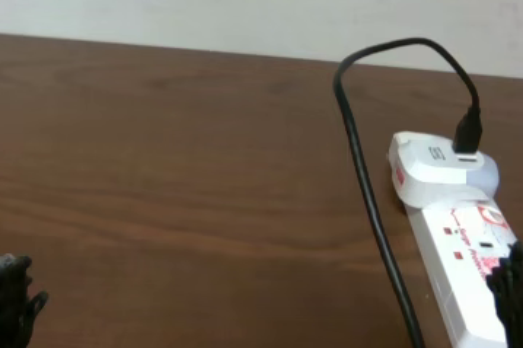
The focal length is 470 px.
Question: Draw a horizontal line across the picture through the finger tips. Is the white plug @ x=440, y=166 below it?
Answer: No.

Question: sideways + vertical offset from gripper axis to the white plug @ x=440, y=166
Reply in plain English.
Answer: To center the white plug @ x=440, y=166 on the tool axis, the gripper moves 13cm to the right and 9cm down.

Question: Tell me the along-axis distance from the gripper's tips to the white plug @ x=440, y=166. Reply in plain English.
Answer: The fingertips would draw level with the white plug @ x=440, y=166 after a forward move of 22cm.

